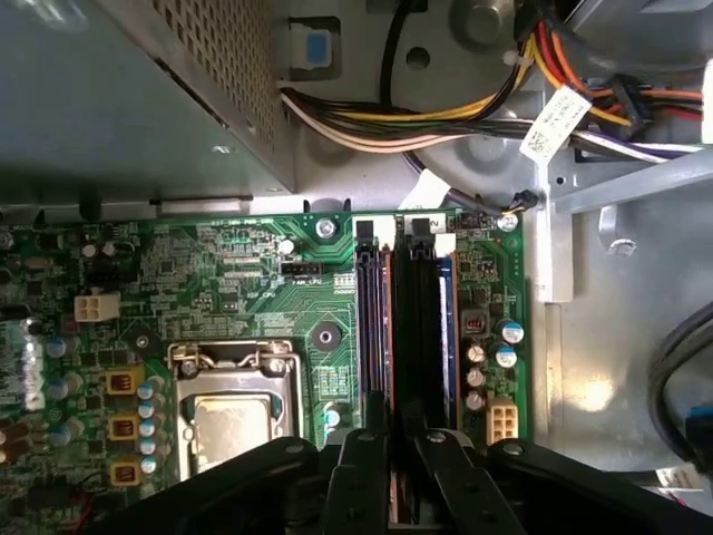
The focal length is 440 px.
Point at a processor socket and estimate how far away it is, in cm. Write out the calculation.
Location: (236, 389)
Endpoints: (175, 412), (301, 398)
Size in the image = √((301 − 175)² + (412 − 398)²) = 127 px
Actual size ≈ 5.1 cm
Distance from the camera = focal length × actual size / size in the image = 440 × 5.1 / 127 = 17.7 cm
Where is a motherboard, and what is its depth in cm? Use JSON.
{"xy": [169, 344], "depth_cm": 17.9}
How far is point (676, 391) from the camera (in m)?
0.194
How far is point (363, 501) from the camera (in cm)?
8.3
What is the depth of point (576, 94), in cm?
14.4
